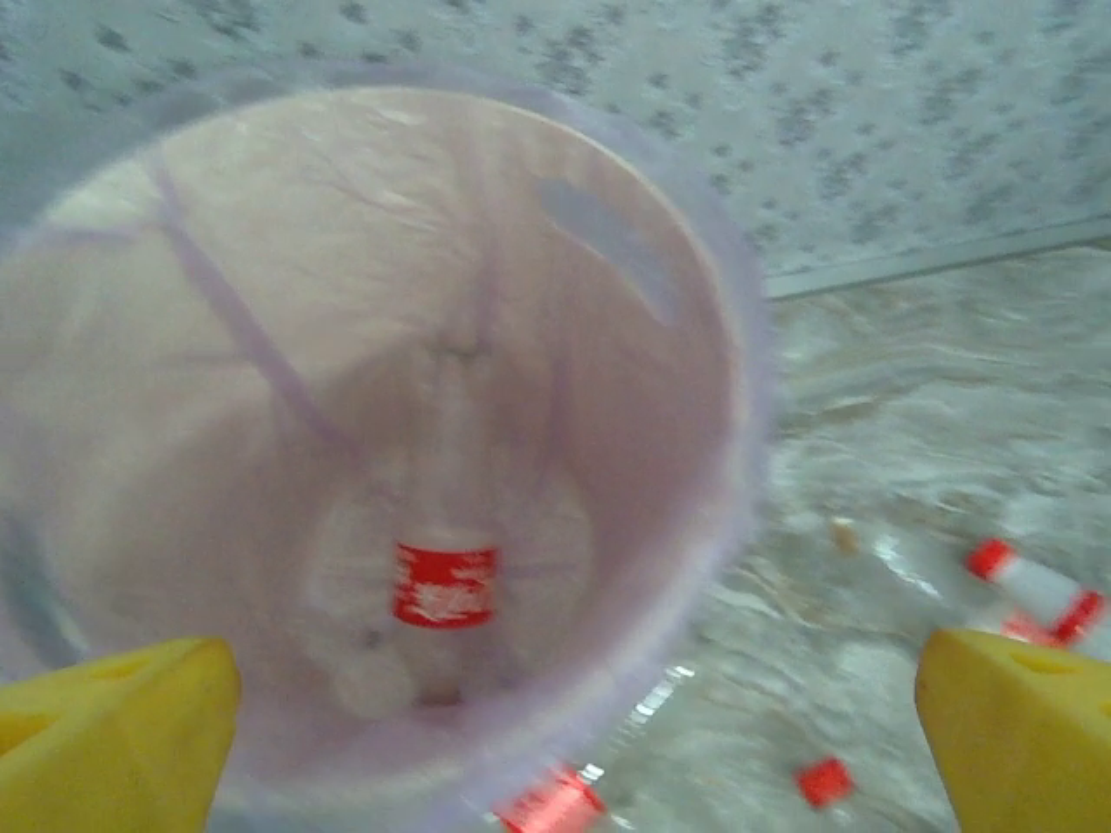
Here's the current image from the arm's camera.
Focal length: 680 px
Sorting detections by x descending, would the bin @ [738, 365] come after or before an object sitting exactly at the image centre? Before.
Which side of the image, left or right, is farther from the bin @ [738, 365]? Left.
